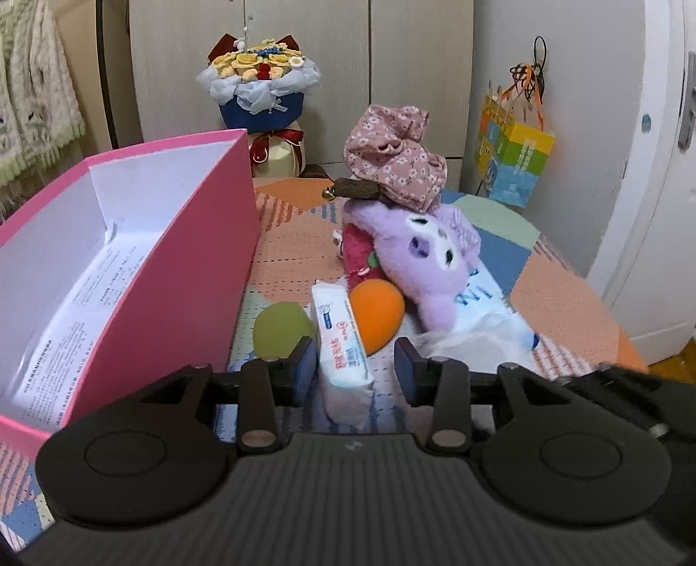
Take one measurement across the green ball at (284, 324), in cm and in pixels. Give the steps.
True span: about 3.9 cm
Opposite edges: (254, 350), (303, 309)
Span in pixels = sqrt((303 - 254)^2 + (350 - 309)^2) = 64 px
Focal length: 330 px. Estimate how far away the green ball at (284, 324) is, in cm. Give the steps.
Depth = focal length * true span / span in pixels = 330 * 3.9 / 64 = 20.1 cm
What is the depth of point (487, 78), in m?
0.822
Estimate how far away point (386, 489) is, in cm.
4.6
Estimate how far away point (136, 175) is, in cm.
27.7
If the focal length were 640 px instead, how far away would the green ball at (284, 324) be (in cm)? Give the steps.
Depth = focal length * true span / span in pixels = 640 * 3.9 / 64 = 39.0 cm
